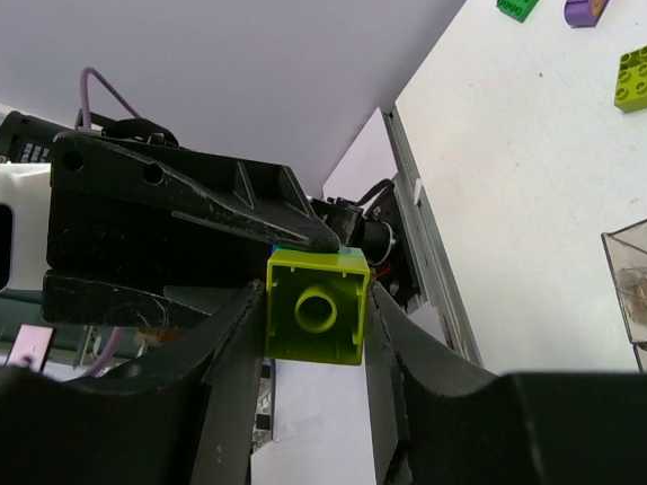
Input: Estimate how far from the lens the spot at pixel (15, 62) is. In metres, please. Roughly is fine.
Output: 0.73m from the camera.
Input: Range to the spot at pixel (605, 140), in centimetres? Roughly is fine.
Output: Depth: 39cm.
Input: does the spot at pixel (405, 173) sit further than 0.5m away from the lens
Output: Yes
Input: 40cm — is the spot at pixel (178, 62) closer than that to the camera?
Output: No
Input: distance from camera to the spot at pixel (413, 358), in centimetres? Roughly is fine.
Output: 8cm.
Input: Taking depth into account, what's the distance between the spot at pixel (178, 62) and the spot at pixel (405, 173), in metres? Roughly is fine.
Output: Estimated: 0.42m.
